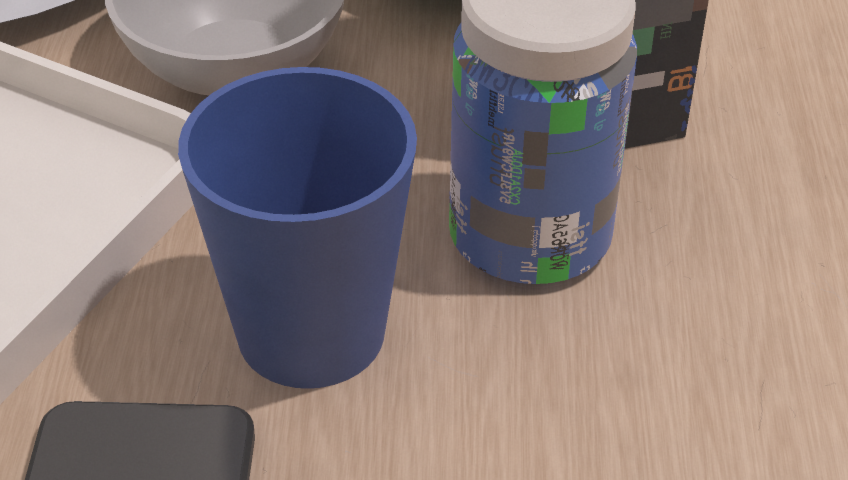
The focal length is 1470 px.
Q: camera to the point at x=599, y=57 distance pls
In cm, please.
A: 46.1 centimeters.
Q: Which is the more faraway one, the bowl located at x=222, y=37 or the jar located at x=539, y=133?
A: The bowl.
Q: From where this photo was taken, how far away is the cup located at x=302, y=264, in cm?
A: 44.2 centimeters.
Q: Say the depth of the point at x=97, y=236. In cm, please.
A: 54.3 centimeters.
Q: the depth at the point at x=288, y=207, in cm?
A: 50.7 centimeters.
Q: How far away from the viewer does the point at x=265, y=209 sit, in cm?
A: 50.3 centimeters.
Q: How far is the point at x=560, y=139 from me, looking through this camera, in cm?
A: 47.6 centimeters.
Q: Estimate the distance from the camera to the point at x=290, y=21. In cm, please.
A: 63.2 centimeters.
